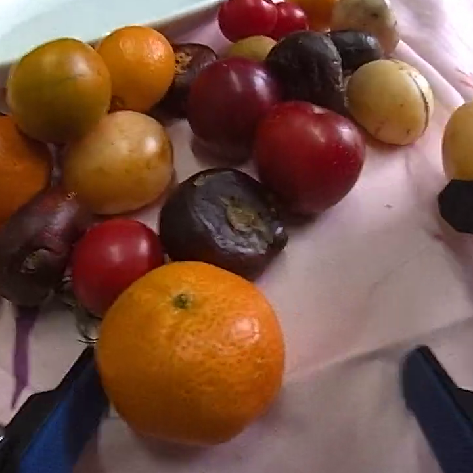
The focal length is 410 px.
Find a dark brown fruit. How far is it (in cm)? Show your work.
Position in the image: (220, 217)
Opposite edges: (163, 204), (286, 235)
Size in the image = sqrt((286 - 163)^2 + (235 - 204)^2) = 127 px
Actual size: about 3.9 cm
Distance from the camera = focal length * actual size / size in the image = 410 * 3.9 / 127 = 12.6 cm
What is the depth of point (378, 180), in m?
0.156
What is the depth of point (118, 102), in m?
0.142
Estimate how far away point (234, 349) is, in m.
0.084
